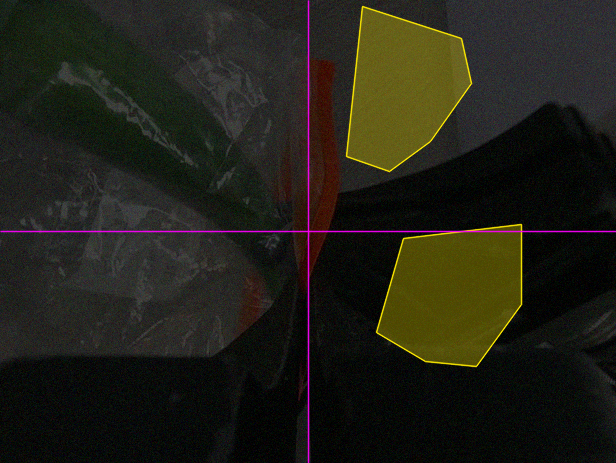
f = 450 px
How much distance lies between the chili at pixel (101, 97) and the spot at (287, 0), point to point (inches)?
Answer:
9.2 inches
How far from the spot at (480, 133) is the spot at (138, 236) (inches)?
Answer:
24.5 inches
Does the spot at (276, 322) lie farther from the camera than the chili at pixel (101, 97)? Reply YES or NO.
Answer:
NO
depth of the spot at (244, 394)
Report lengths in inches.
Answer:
1.6 inches
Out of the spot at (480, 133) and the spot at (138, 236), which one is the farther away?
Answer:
the spot at (480, 133)
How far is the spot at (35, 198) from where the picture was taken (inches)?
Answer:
8.8 inches
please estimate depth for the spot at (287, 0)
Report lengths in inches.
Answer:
13.5 inches
